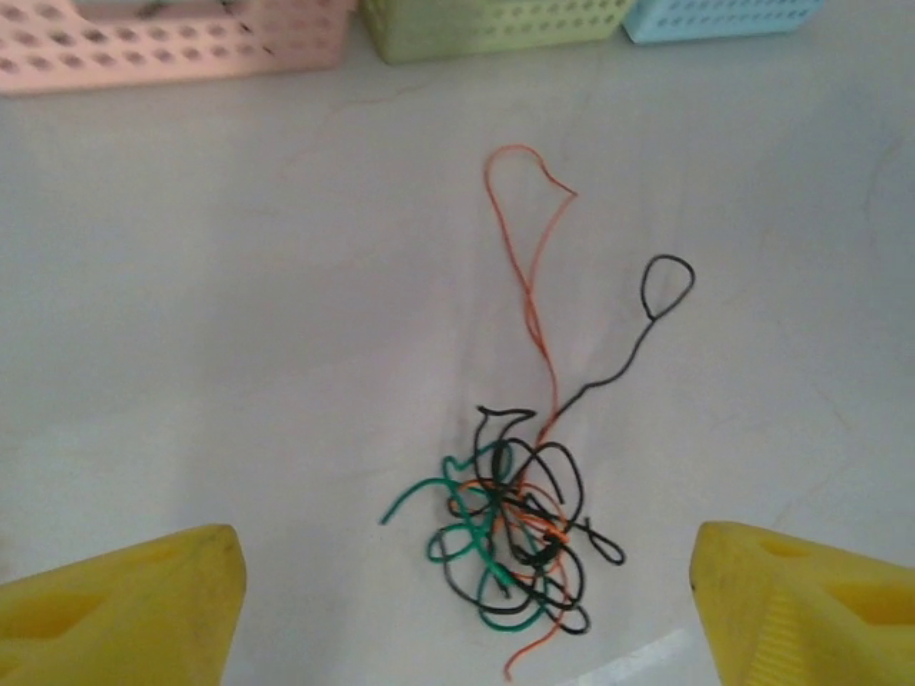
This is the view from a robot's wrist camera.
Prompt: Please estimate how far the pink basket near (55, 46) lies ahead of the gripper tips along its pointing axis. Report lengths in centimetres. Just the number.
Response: 24.4

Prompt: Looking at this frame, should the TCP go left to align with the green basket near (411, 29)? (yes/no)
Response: Yes.

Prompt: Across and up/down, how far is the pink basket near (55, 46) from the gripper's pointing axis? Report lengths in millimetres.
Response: left 205 / up 85

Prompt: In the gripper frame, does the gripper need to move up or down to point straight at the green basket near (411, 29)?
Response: up

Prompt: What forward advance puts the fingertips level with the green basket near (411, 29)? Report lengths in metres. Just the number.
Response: 0.328

